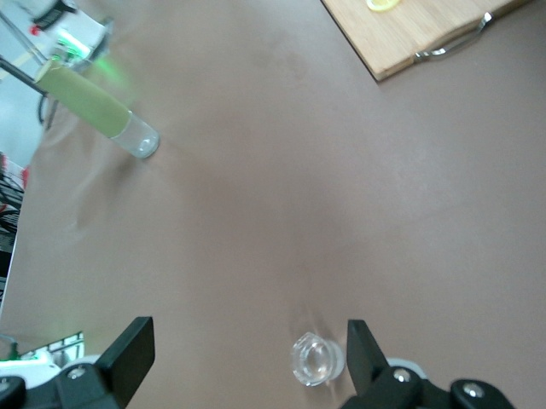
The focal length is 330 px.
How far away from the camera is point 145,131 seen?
2.244ft

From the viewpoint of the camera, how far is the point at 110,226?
0.671m

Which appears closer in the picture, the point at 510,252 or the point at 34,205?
the point at 510,252

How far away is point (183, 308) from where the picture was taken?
514 mm

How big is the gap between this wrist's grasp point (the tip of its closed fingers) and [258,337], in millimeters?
305

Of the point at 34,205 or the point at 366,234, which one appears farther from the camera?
the point at 34,205

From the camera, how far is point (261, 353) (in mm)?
435

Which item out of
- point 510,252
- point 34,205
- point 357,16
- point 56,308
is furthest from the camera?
point 34,205

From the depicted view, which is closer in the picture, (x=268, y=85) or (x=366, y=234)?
(x=366, y=234)

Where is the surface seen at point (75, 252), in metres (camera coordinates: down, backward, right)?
(0.098, -0.686, -0.419)

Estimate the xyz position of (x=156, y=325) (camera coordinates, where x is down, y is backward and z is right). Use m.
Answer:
(0.191, -0.524, -0.190)

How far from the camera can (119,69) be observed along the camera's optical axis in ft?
3.031

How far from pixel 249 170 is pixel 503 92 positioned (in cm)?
38.3

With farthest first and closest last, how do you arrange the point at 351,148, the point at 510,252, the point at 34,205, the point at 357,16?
the point at 34,205 > the point at 357,16 > the point at 351,148 > the point at 510,252

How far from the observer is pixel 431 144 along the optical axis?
446mm

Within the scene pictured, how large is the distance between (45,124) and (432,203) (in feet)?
3.570

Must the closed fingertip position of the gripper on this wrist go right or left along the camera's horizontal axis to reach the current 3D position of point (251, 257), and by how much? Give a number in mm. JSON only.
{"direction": "left", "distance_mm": 26}

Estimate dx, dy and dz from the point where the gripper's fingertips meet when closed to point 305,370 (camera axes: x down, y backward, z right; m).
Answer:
(0.126, -0.207, 0.045)

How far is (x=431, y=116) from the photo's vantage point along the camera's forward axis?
0.463 metres

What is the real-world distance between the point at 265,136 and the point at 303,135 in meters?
0.073

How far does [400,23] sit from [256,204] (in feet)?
1.231

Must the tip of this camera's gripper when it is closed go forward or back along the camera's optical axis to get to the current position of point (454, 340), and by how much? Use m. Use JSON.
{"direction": "forward", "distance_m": 0.186}

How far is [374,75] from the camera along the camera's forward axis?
519 mm

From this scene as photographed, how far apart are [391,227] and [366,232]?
0.105 ft

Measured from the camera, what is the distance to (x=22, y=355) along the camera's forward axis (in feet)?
2.074

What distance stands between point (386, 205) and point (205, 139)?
0.378 meters

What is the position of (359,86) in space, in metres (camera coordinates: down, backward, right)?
(-0.196, -0.538, 0.138)
